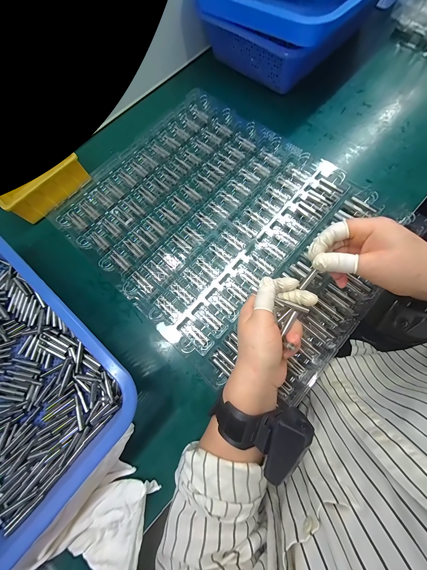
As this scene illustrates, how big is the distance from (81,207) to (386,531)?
0.539 meters

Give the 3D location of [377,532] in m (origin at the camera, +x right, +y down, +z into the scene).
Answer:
(0.132, 0.200, 0.163)

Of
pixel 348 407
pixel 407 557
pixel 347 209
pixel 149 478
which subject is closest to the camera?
pixel 407 557

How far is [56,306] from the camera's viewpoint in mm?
238

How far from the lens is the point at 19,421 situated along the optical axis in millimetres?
280

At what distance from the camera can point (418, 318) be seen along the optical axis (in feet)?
0.701

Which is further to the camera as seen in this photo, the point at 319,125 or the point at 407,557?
the point at 319,125

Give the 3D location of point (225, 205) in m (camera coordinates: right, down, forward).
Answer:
(0.021, -0.140, 0.354)

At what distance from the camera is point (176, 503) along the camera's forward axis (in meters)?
0.213

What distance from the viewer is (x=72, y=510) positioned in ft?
0.724

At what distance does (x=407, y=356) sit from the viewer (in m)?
0.343

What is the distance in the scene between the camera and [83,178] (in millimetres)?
380

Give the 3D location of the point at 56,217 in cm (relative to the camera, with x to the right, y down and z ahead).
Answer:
(-26.7, -11.6, 34.4)

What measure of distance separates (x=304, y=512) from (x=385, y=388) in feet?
0.671

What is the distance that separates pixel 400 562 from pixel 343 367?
229 mm

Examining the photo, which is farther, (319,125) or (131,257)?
(319,125)

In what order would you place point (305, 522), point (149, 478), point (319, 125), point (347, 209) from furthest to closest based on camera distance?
1. point (319, 125)
2. point (347, 209)
3. point (149, 478)
4. point (305, 522)

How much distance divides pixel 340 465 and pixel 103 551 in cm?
29.0

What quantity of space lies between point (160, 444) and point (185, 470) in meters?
0.074

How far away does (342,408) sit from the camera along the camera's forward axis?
0.919 feet

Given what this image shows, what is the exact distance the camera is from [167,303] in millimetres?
312

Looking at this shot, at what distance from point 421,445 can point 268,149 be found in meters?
0.459

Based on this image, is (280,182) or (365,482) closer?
(365,482)
